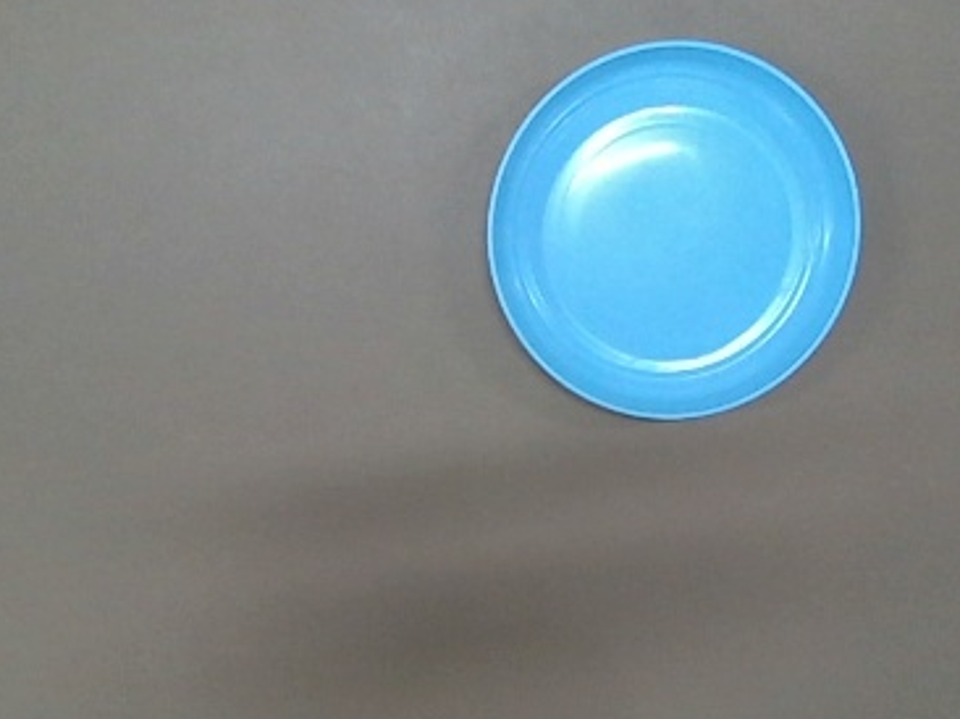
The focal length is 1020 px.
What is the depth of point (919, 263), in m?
0.562
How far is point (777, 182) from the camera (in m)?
0.543
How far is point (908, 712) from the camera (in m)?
0.602
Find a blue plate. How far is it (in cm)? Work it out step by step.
Pixel: (678, 200)
Opposite edges: (674, 43), (674, 418)
Size in the image = 418 - 43 = 375 px
Actual size ≈ 19.7 cm
Distance from the camera = focal length · actual size / size in the image = 1020 · 19.7 / 375 = 53.6 cm
